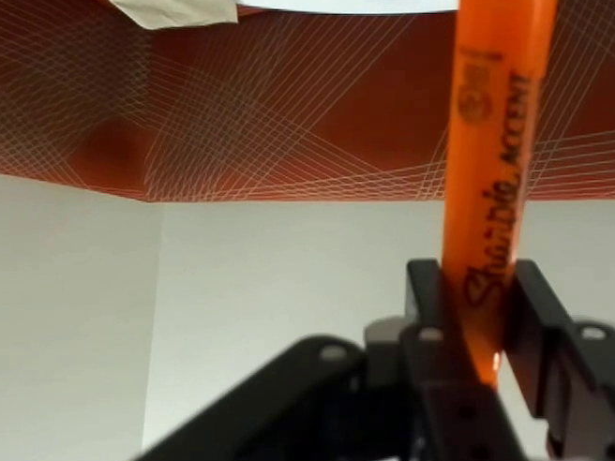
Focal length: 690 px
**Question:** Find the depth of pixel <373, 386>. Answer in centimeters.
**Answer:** About 11.9 cm.

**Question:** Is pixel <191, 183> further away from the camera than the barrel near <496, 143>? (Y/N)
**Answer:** Y.

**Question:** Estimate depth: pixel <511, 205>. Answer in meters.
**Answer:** About 0.143 m.

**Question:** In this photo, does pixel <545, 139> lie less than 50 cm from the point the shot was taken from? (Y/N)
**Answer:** N.

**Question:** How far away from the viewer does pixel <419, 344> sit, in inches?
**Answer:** About 4.9 in.

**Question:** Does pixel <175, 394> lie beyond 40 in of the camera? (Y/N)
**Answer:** Y.

